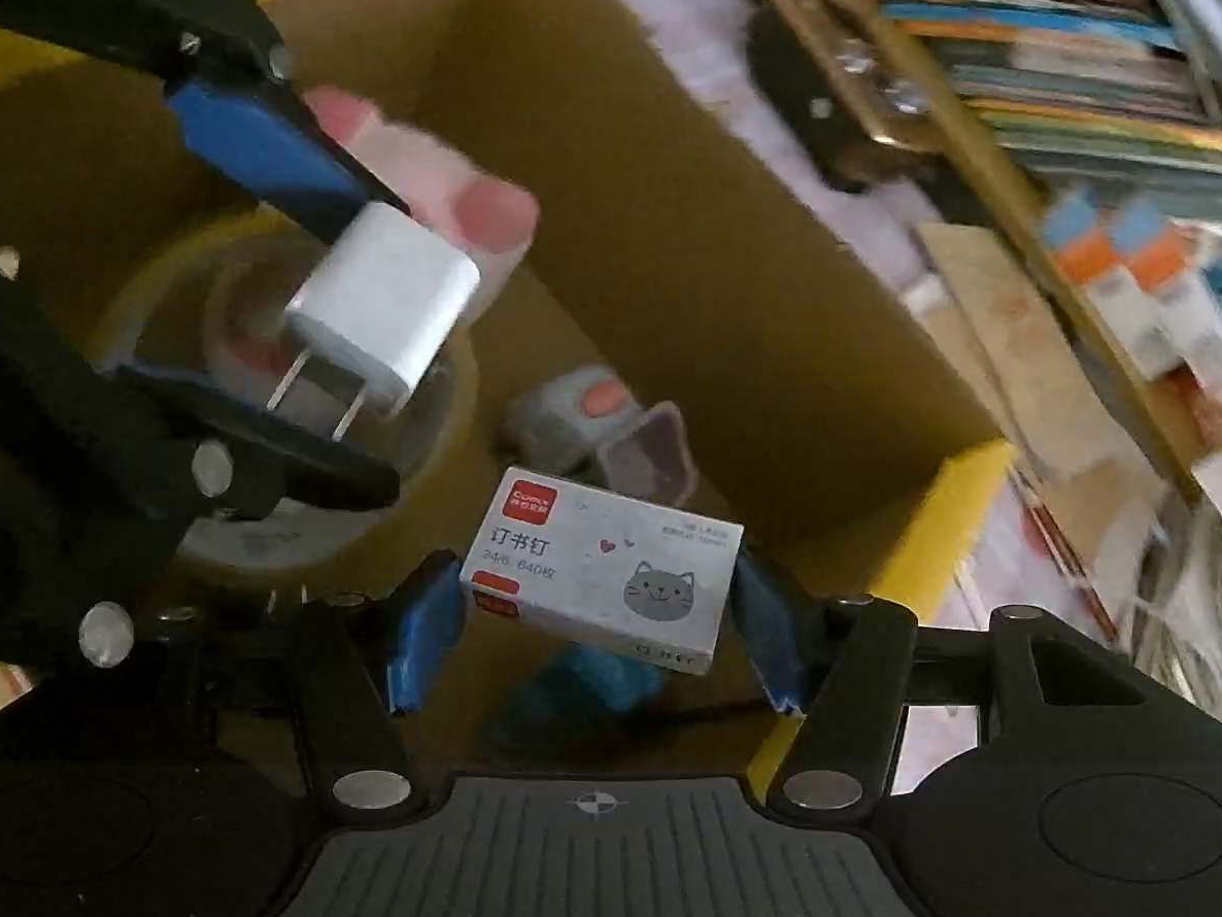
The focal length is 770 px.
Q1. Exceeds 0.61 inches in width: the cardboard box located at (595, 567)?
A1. yes

